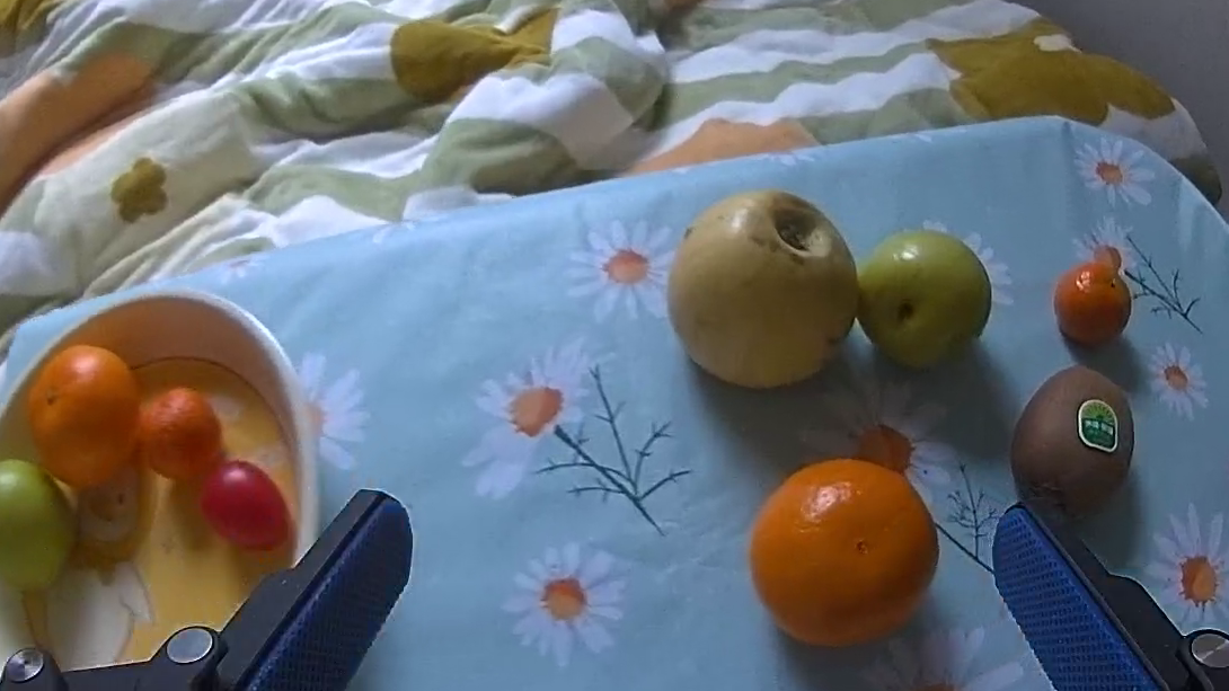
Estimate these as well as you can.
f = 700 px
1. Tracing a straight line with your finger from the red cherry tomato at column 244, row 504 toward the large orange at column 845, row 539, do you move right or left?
right
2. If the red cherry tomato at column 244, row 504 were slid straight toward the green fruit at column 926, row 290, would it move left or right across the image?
right
